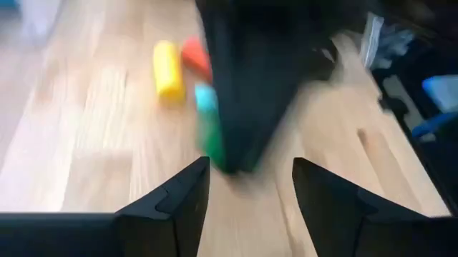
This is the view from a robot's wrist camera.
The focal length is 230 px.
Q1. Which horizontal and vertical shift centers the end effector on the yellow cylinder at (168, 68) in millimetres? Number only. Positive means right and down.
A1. [-77, -34]

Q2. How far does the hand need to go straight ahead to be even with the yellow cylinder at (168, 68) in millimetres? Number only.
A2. 158

